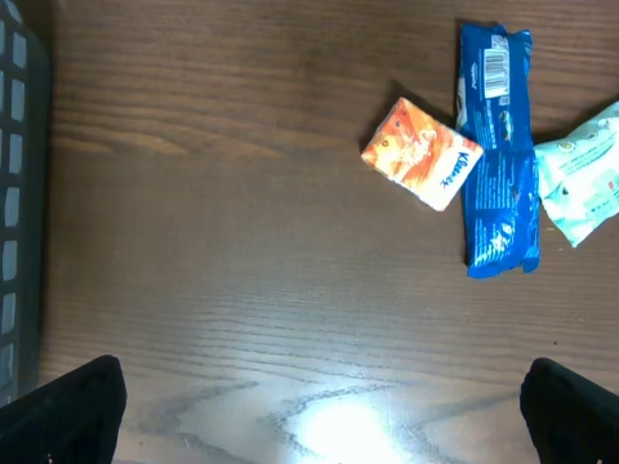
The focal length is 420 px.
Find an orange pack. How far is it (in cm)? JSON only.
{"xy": [421, 152], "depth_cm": 29.9}
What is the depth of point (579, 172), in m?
0.299
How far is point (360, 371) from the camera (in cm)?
33.4
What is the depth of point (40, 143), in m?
0.316
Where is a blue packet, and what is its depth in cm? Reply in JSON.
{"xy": [498, 154], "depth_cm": 29.8}
